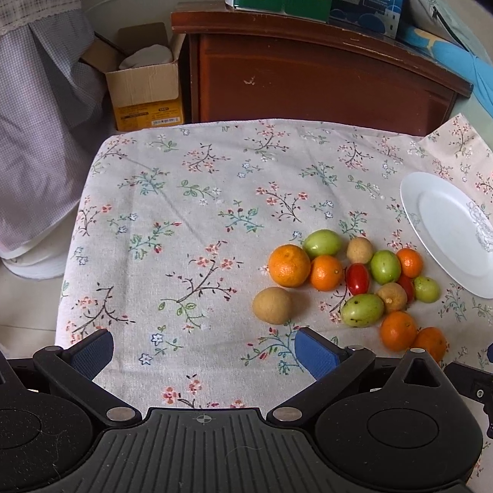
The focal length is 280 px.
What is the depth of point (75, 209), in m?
0.516
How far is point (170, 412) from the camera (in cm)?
6.1
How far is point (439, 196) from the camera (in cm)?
29.4
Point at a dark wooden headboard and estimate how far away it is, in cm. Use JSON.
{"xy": [314, 72], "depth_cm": 29.6}
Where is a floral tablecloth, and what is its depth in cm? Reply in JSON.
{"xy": [188, 212], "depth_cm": 27.5}
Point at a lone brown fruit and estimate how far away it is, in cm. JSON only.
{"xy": [272, 305], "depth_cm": 19.6}
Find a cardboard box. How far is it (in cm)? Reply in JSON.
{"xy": [143, 88], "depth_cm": 41.6}
